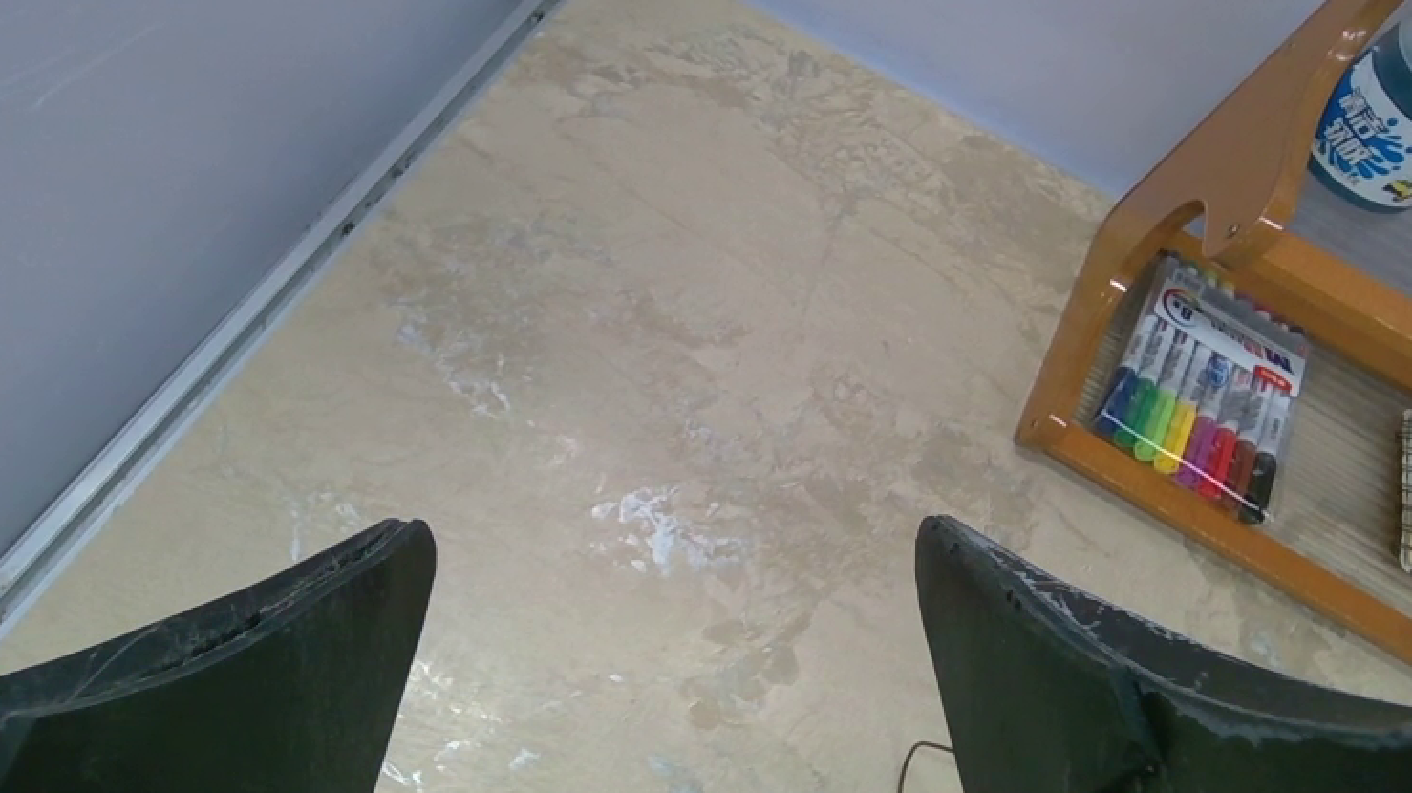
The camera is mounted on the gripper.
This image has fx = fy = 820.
Before I do anything, I need to know how wide the marker pack is. I need it in mm. Leave out the unit. 101
